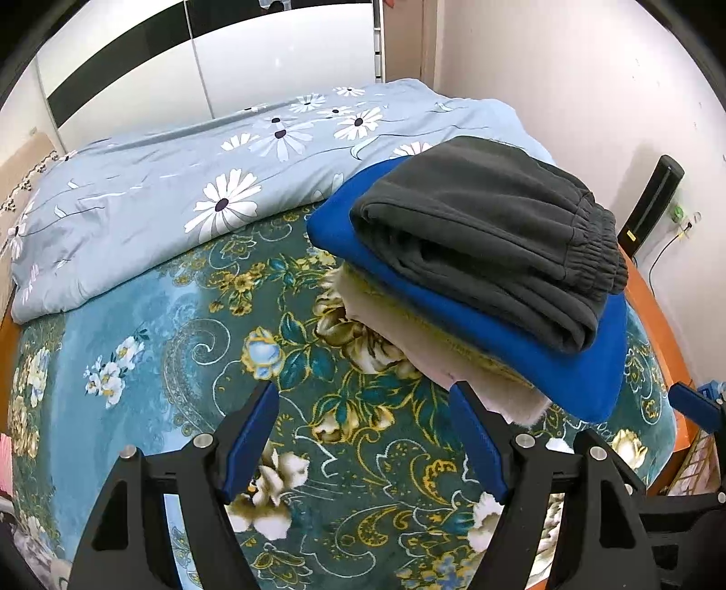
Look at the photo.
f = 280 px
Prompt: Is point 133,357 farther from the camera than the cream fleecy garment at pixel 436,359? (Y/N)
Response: Y

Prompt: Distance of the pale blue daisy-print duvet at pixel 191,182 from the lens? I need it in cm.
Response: about 61.5 centimeters

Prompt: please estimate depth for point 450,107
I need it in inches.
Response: about 24.9 inches

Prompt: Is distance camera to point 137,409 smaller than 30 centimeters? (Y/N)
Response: N

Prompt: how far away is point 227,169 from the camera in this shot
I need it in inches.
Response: about 24.1 inches

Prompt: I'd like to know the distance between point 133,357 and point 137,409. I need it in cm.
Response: about 11.6 centimeters

